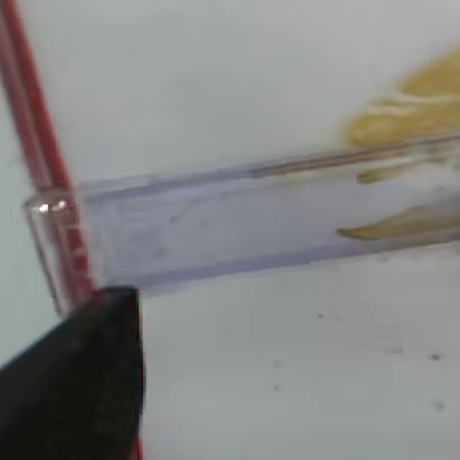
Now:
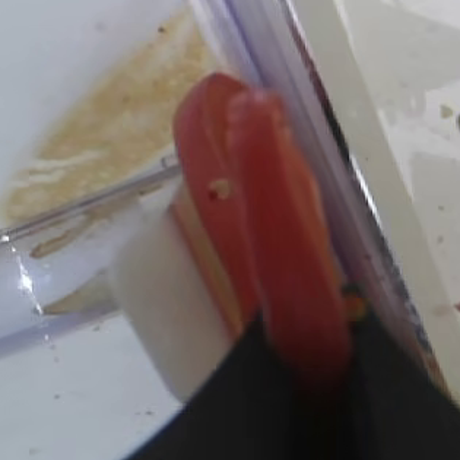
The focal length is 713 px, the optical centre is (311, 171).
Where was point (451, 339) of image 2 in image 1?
out of view
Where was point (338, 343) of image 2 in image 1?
on the gripper
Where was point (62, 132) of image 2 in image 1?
[432, 71]
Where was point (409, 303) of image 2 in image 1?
out of view
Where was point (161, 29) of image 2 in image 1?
out of view
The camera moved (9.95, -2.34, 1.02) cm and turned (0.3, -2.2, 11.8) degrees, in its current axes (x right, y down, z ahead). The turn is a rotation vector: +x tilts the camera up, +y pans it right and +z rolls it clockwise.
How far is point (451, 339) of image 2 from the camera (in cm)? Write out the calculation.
In image 1: out of view, so can't triangulate
Depth ≈ 20.7 cm
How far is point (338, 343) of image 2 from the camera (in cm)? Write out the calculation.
In image 1: it moves with the camera, so can't triangulate
Depth ≈ 9.4 cm
